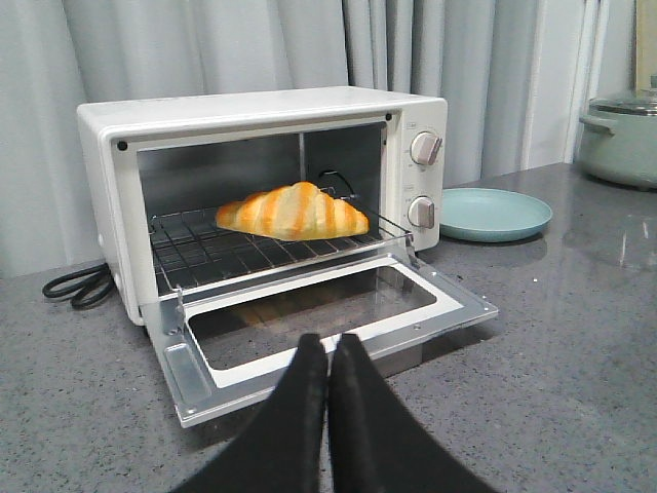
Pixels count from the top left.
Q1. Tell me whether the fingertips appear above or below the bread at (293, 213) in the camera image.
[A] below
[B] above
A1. [A] below

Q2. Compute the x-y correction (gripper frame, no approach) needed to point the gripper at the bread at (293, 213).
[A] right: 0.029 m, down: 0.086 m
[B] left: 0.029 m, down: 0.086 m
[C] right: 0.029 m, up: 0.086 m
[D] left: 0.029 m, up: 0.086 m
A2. [B] left: 0.029 m, down: 0.086 m

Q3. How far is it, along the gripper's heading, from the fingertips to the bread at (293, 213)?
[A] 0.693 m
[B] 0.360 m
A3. [B] 0.360 m

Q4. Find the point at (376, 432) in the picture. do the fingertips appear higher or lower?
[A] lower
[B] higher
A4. [B] higher

